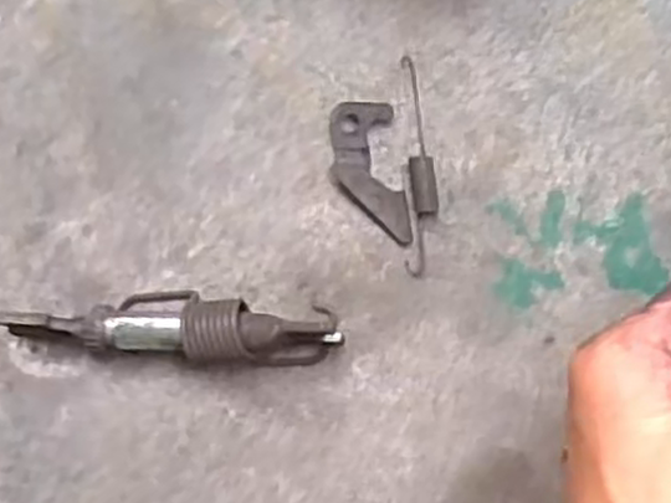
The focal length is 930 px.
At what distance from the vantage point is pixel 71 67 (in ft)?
1.183

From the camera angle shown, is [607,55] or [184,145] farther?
[184,145]

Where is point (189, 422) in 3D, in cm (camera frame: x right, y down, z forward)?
(-5.6, 6.6, 36.3)

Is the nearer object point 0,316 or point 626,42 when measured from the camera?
point 626,42

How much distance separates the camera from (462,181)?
13.11 inches

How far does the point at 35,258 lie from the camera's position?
372 millimetres

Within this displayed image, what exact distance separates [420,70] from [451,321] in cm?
9.1

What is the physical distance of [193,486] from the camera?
36.5 centimetres

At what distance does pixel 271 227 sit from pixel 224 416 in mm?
75

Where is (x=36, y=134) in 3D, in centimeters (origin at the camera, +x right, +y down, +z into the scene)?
(-11.2, -4.4, 36.7)

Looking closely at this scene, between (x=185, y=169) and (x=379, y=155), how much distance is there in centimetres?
7.3

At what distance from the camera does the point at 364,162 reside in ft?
1.109

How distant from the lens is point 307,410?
13.83 inches

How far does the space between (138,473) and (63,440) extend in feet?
0.106

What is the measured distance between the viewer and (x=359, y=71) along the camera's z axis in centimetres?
33.6

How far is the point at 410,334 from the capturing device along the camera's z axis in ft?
1.120

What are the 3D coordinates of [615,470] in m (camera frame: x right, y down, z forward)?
(0.072, 0.056, 0.231)

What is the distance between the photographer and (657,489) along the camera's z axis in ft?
0.726

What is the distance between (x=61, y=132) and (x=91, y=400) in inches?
4.07

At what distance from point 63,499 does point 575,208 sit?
0.229 m

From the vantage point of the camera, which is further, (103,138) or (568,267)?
(103,138)
